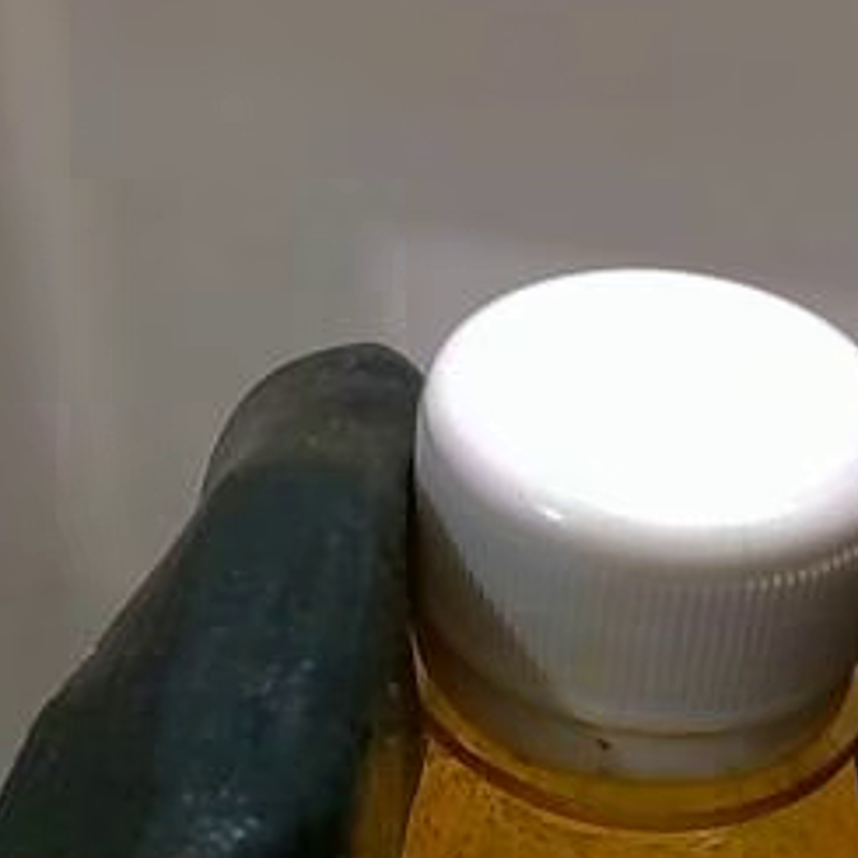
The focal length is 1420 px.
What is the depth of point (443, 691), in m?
0.08
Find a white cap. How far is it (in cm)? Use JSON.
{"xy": [663, 460], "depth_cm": 7.3}
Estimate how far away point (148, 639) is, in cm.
6.3
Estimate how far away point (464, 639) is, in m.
0.07
